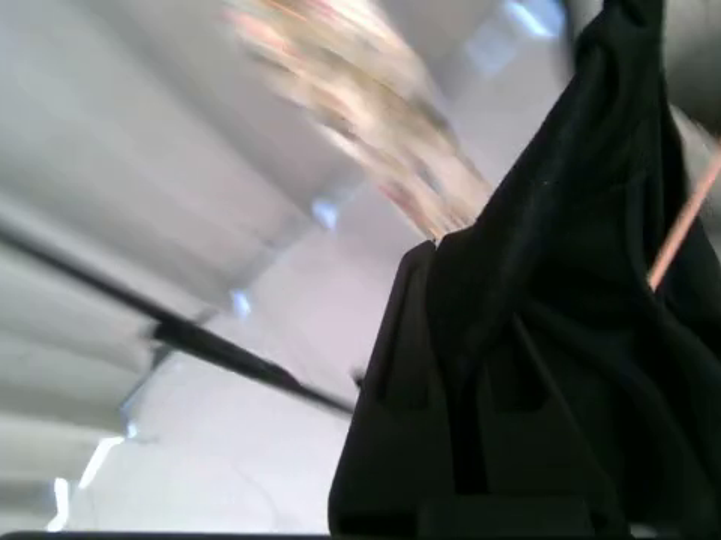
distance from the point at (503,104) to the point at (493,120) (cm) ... 7
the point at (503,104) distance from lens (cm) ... 150
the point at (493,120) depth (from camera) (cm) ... 149
